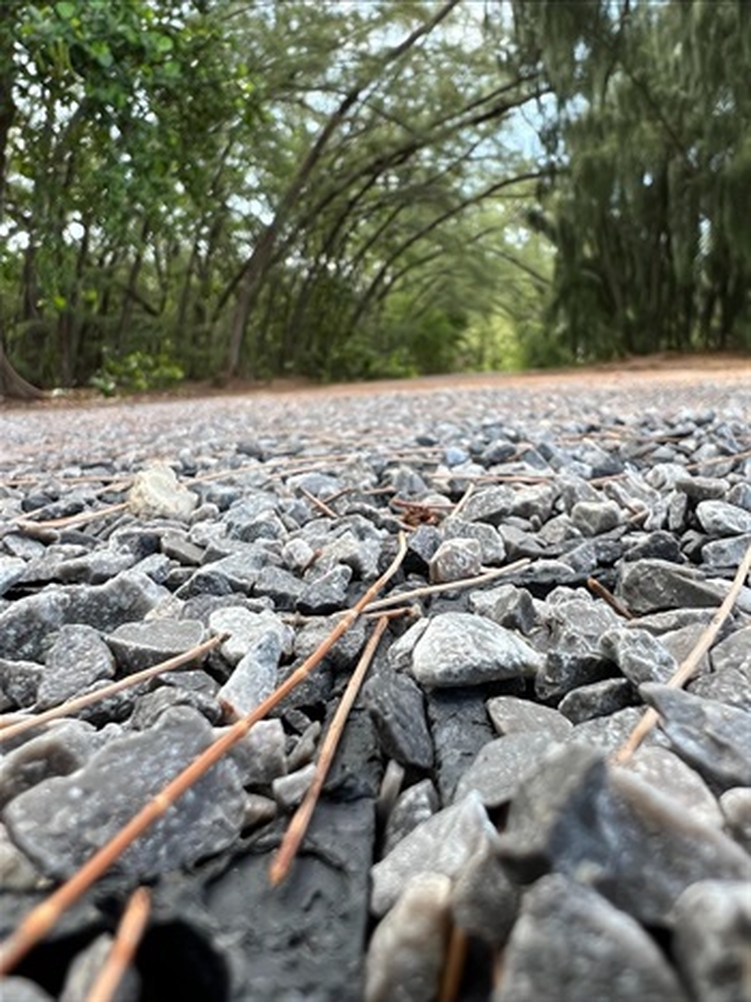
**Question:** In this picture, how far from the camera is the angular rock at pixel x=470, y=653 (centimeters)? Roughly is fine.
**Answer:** 22 centimeters

